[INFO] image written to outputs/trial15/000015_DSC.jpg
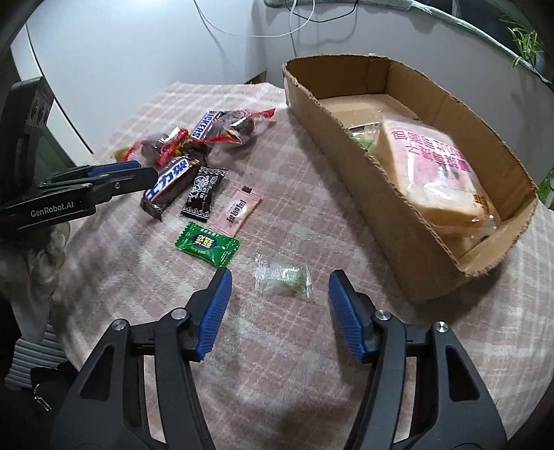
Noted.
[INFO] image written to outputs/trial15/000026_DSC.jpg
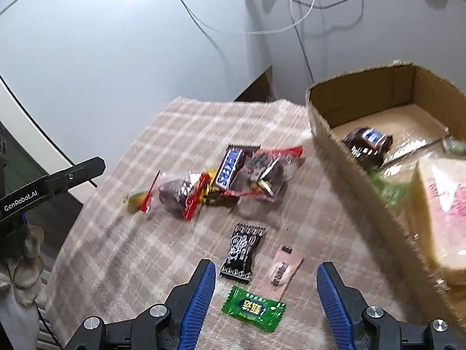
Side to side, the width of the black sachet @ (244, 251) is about 2.3cm.
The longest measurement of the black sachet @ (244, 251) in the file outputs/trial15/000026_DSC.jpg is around 4.9cm.
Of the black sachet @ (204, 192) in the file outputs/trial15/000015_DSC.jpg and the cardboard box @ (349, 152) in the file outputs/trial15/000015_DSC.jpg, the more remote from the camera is the black sachet.
